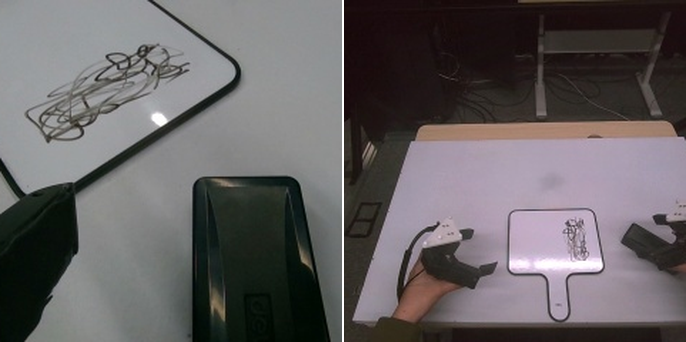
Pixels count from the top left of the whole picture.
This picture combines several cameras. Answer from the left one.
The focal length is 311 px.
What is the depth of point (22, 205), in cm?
7.3
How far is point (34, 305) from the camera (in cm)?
6.7
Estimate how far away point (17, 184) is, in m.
0.170
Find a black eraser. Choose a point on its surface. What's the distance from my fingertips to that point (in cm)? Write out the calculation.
Where the fingertips would meet: at (213, 188), depth ~ 11.2 cm
Black eraser: at (254, 262), depth ~ 12.4 cm
Ahead = object depth - fingertip depth = 12.4 - 11.2 = 1.2 cm
Right of the fingertips ~ 1.7 cm
Down from the fingertips ~ 3.0 cm
Distance = sqrt(ahead**2 + right**2 + down**2) = sqrt(1.2**2 + 1.7**2 + 3.0**2) = 3.7 cm
